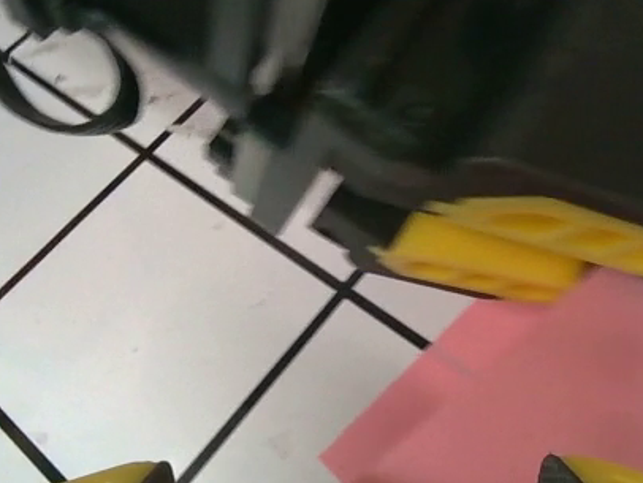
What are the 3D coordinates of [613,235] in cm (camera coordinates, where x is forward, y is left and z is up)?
(9.1, -4.3, 0.1)

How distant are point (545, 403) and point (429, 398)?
0.033 metres

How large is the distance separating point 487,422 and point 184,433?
0.091m

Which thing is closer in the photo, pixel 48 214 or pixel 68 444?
pixel 68 444

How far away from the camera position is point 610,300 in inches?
7.34

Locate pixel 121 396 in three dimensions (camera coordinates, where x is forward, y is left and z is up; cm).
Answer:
(19.9, 6.4, -4.9)

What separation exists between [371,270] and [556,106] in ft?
0.219

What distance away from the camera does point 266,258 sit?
21.5 cm

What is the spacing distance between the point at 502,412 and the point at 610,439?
3.0 cm

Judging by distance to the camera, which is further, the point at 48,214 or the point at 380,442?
the point at 48,214

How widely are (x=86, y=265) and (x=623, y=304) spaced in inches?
7.10

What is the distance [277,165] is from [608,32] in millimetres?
53

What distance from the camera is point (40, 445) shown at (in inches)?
7.71

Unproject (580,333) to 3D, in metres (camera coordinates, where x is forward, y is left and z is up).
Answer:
(0.183, -0.078, -0.027)

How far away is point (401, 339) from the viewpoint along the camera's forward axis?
0.633ft

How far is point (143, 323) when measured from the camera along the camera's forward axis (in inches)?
8.30

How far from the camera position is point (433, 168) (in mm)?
83

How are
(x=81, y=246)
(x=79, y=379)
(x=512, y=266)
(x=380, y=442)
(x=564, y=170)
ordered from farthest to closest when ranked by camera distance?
(x=81, y=246), (x=79, y=379), (x=380, y=442), (x=512, y=266), (x=564, y=170)

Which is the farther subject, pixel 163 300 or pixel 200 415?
pixel 163 300

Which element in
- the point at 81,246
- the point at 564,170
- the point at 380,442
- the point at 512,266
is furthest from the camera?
the point at 81,246

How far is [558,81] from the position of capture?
0.081 metres

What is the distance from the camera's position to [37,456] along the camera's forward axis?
0.637ft

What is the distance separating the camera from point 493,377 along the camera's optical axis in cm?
18.2
